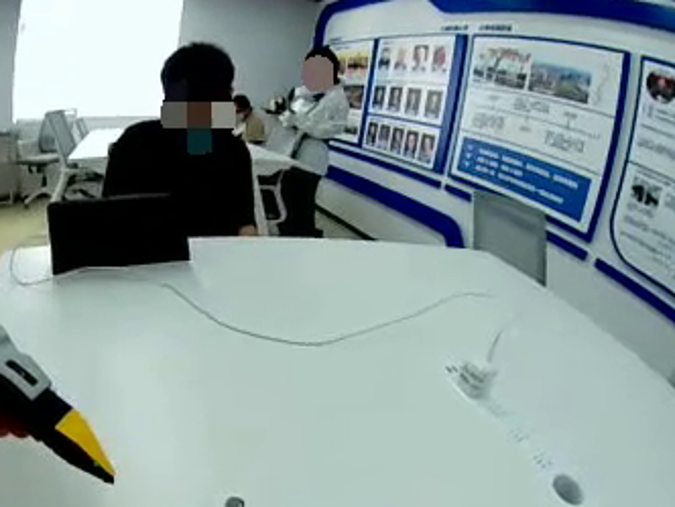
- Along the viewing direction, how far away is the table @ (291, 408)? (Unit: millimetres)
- About 380 mm from the camera.
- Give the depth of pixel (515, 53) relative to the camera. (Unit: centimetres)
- Estimated at 235.0 cm.
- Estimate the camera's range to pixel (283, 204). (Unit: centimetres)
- Close to 251.3 cm.
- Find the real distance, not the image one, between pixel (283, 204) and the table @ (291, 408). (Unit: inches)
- They're about 86.3 in apart.
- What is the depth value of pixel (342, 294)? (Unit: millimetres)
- Roughly 664 mm.
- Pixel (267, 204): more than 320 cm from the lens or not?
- no
